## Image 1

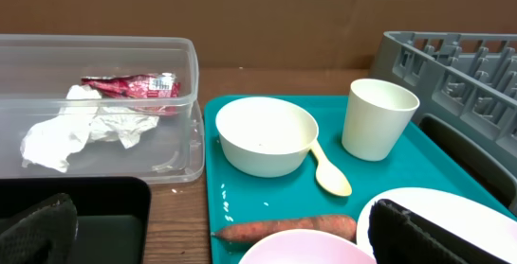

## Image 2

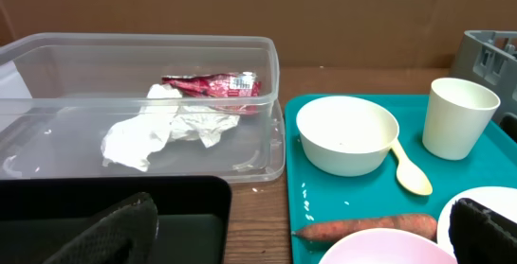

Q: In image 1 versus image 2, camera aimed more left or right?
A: right
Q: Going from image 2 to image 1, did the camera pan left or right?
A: right
